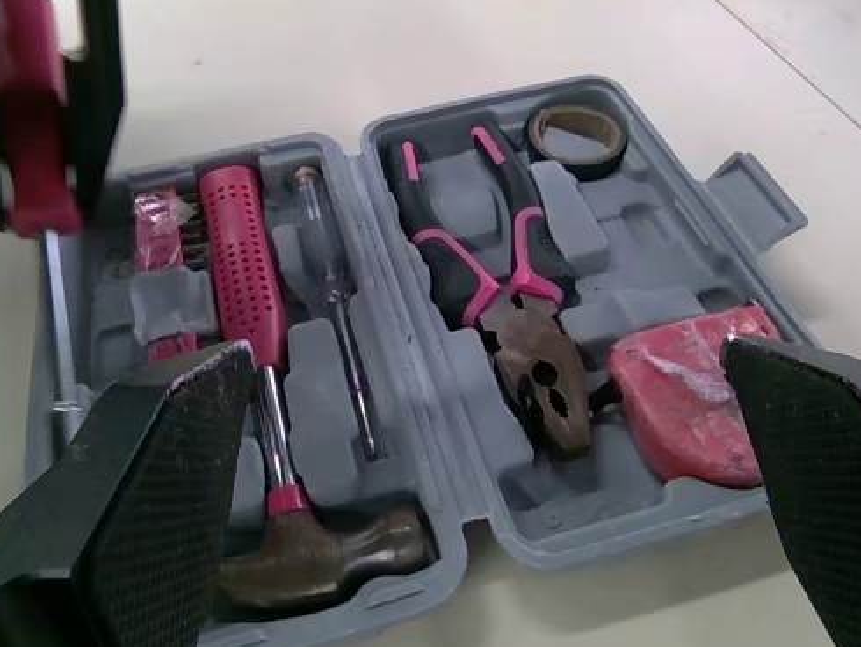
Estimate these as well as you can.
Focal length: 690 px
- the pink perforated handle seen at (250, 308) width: 22 millimeters.
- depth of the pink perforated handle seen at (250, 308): 238 millimeters.
